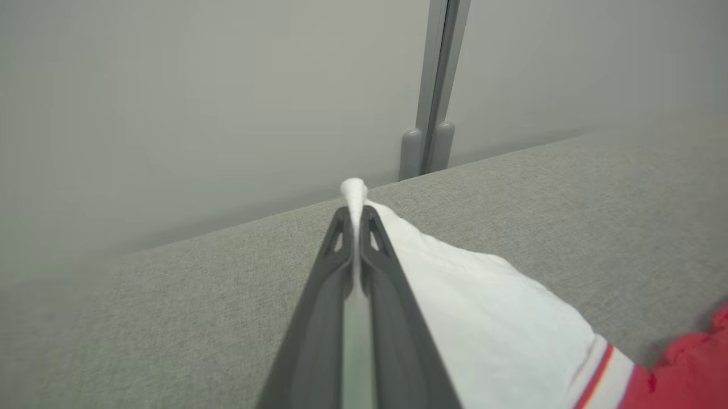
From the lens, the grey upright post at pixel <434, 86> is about 0.455 m away.
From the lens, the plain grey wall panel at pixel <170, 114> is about 0.386 m away.
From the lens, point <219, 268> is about 0.186 m away.
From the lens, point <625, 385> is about 0.123 m away.
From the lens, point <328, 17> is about 0.350 m away.
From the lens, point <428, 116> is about 0.492 m away.
